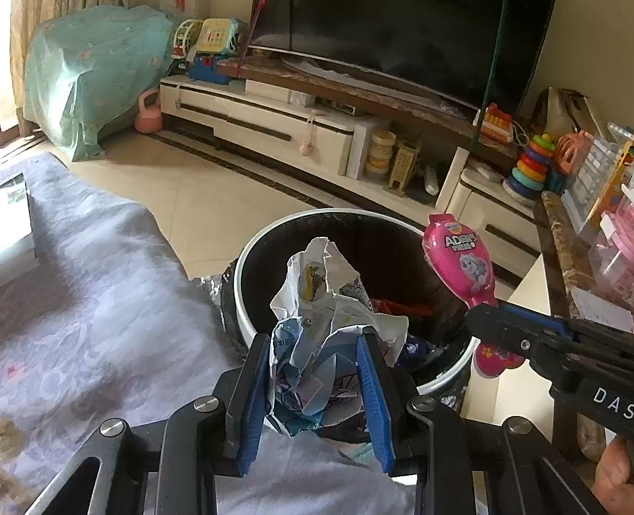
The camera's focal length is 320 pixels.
> From where this photo was taken, how far away is the spot at pixel (313, 134) (mm)?
1087 millimetres
> I'd like the distance from the camera to the spot at pixel (161, 267). (in mm)
244 millimetres
> Of the spot at pixel (341, 302) and the spot at pixel (530, 51), which has the smaller depth?
The spot at pixel (341, 302)
